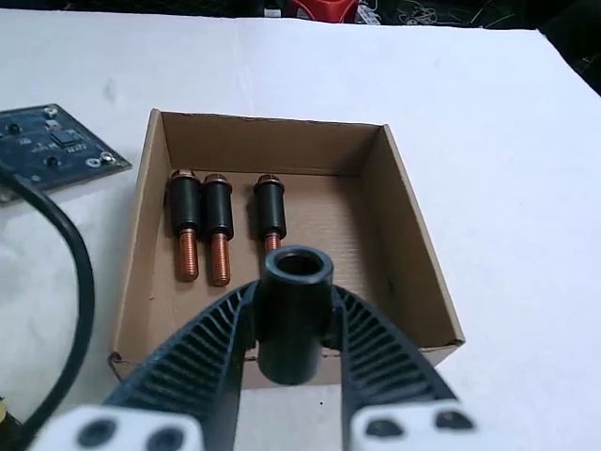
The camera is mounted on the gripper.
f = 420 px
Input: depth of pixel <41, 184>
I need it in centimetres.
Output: 25.6
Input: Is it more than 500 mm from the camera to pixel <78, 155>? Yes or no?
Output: No
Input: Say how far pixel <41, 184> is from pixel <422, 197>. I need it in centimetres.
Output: 25.1
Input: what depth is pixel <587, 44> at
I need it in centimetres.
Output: 135.8
